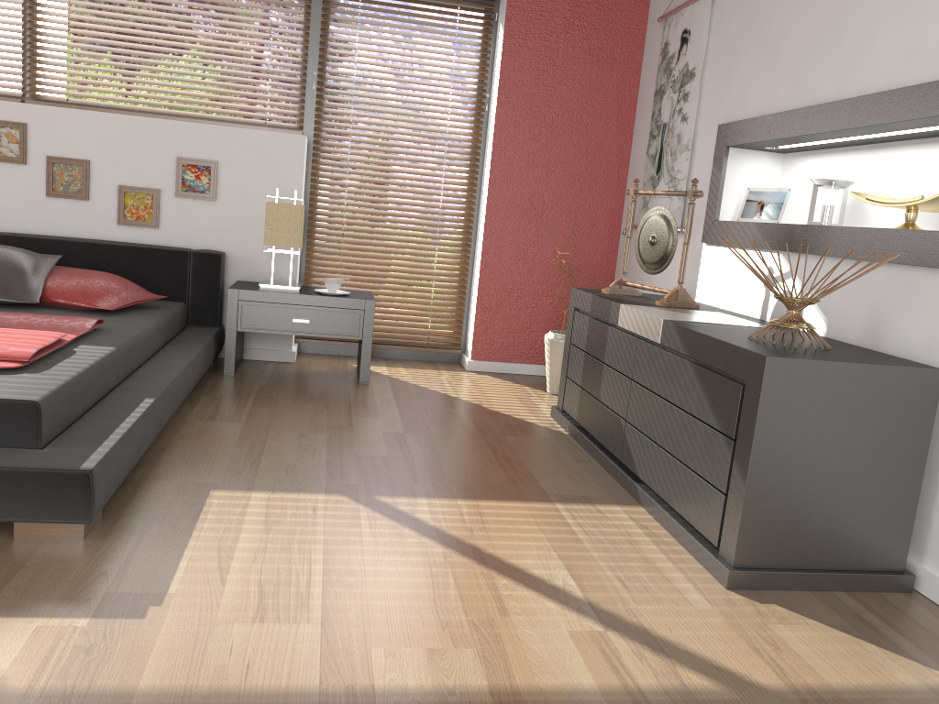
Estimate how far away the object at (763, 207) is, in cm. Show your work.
Edges: (737, 219), (790, 190)
True span ≈ 25.1 cm
Span in pixels = √((790 - 737)² + (219 - 190)²) = 60 px
Focal length ≈ 810 px
Distance = focal length · true span / span in pixels = 810 · 25.1 / 60 = 338.9 cm
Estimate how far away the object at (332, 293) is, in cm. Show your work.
Edges: (314, 291), (350, 293)
True span ≈ 17.9 cm
Span in pixels = √((350 - 314)² + (293 - 291)²) = 36 px
Distance = focal length · true span / span in pixels = 810 · 17.9 / 36 = 402.7 cm
